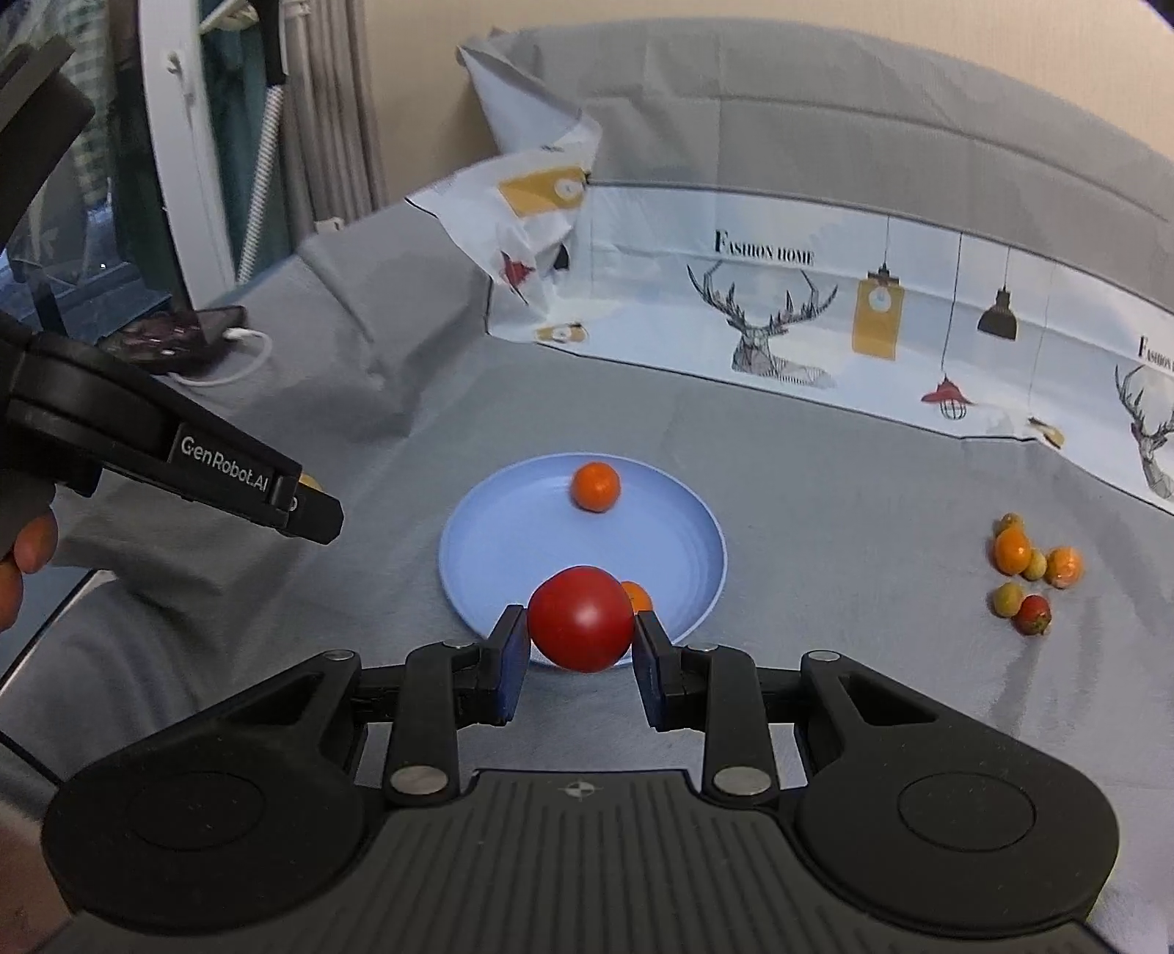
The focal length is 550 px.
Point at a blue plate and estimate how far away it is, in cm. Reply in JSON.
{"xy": [515, 528], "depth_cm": 40.6}
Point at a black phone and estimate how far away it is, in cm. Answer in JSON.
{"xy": [173, 343], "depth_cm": 31.4}
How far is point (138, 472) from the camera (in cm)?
10.1
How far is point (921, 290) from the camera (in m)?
0.541
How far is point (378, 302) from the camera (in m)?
0.437
